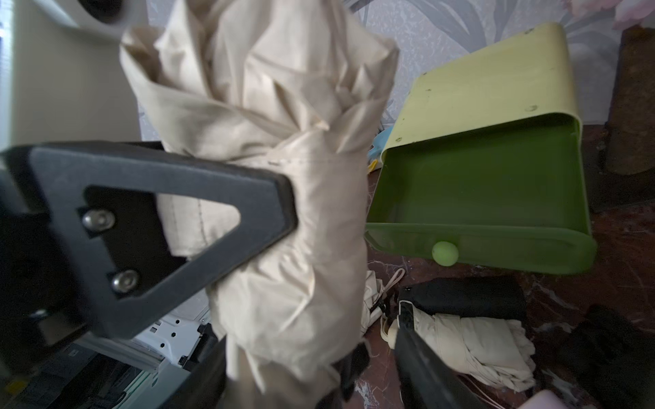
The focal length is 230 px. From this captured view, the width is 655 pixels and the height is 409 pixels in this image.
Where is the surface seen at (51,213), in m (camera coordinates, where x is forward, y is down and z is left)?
(0.076, 0.002, 0.089)

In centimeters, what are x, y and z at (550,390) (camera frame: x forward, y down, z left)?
(25.1, 18.8, -25.3)

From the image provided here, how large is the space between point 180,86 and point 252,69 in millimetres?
21

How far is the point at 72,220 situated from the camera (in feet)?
0.25

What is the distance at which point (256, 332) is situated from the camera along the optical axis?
0.07 metres

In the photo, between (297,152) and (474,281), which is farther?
(474,281)

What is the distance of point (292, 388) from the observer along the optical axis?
7.4 centimetres

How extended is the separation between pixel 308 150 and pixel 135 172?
5.3 cm

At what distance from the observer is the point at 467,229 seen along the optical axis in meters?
0.20

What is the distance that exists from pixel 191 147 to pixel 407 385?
0.350 ft

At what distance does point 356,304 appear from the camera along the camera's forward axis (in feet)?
0.25

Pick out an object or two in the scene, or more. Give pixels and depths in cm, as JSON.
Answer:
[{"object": "black umbrella", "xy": [467, 296], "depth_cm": 31.1}, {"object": "cream umbrella", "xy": [328, 198], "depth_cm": 6.6}]

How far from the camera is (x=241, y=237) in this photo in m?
0.07

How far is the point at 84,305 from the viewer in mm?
85

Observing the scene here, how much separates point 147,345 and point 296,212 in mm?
430

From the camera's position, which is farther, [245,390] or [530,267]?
[530,267]

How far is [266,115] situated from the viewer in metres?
0.06
